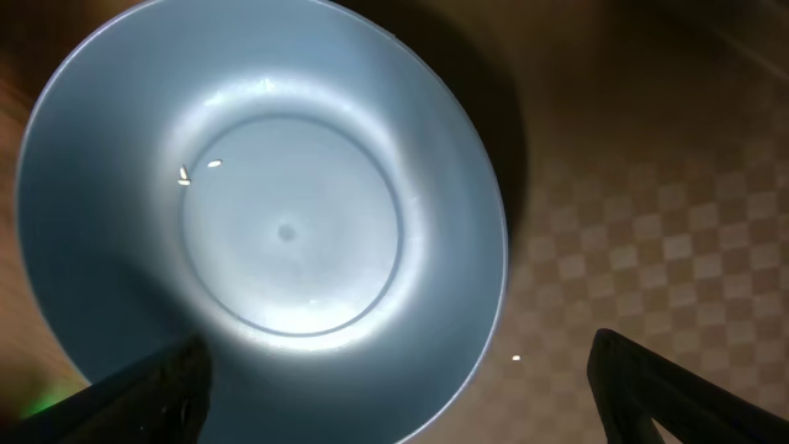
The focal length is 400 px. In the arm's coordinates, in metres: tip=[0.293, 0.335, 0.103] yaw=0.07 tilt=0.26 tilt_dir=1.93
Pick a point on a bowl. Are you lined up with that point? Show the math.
Bowl: at (259, 201)
Going straight down, the gripper lands at: (408, 252)
Gap right in the picture ≈ -0.075 m
Gap up in the picture ≈ 0.024 m
Picture right, in the arm's axes = (cos(yaw), sin(yaw)) = (cos(0.07), sin(0.07)) = (0.998, 0.070)
Picture up, in the arm's axes = (-sin(yaw), cos(yaw)) = (-0.070, 0.998)
Move = gap right · picture right + gap up · picture up = -0.075 · (0.998, 0.070) + 0.024 · (-0.070, 0.998) = (-0.077, 0.019) m
Goal = tip + move = (0.293, 0.335) + (-0.077, 0.019) = (0.216, 0.354) m
Length of the move = √((-0.077)² + 0.019²) = 0.079 m
Lined up (within 0.02 m)? 0.079 ≥ 0.02, so no
